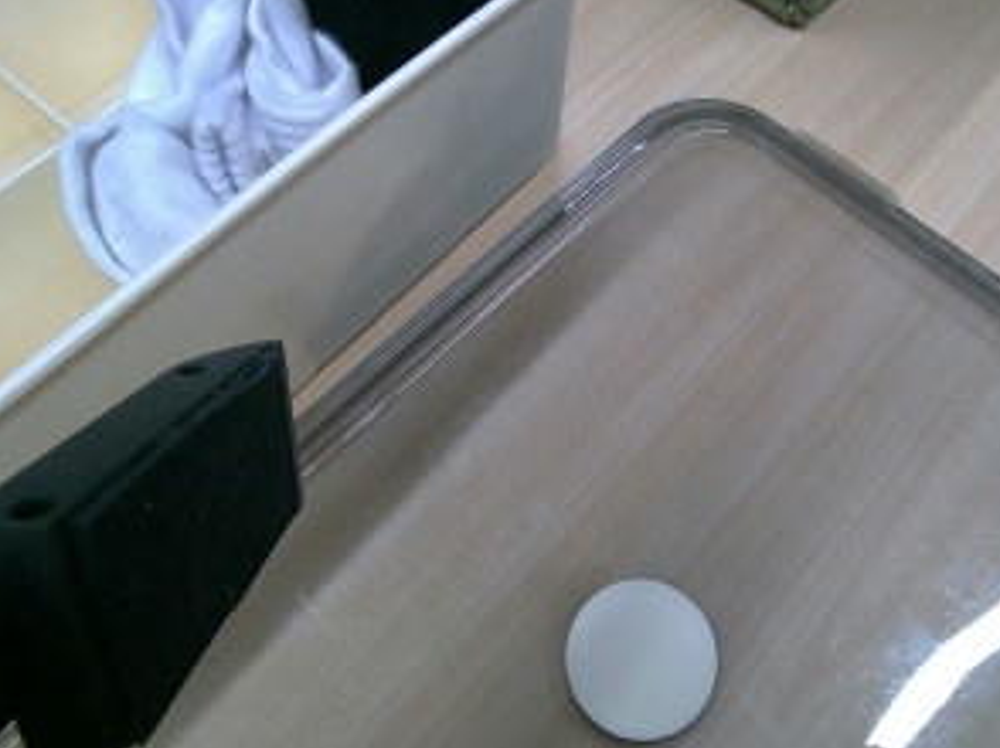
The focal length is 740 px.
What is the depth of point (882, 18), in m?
0.264
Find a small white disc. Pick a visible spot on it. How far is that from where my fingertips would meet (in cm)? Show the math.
Where the fingertips would meet: at (670, 380), depth ≈ 11.2 cm
Small white disc: at (644, 657), depth ≈ 17.2 cm
Ahead = object depth − fingertip depth = 17.2 − 11.2 = 6.0 cm
Right of the fingertips ≈ -0.1 cm
Down from the fingertips ≈ 6.6 cm
Straight-line distance = √(ahead² + right² + down²) = √(6.0² + (-0.1)² + 6.6²) = 8.9 cm
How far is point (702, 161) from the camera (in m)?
0.234
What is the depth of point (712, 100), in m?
0.243
